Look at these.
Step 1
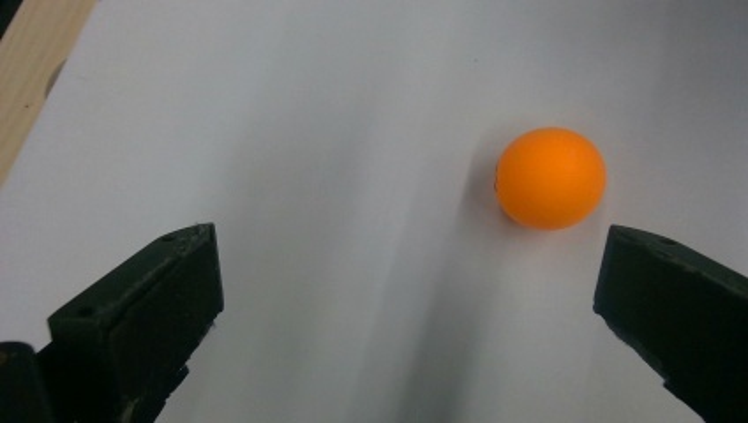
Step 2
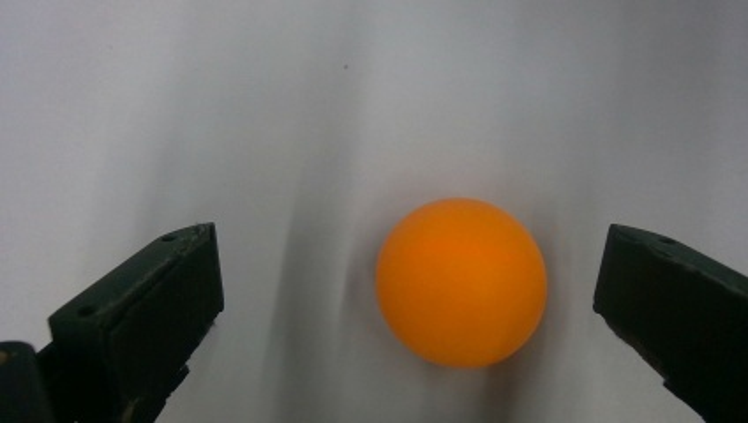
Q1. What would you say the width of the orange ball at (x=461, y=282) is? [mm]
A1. Probably around 38 mm.

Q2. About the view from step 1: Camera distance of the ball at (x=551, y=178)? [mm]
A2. 134 mm, roughly.

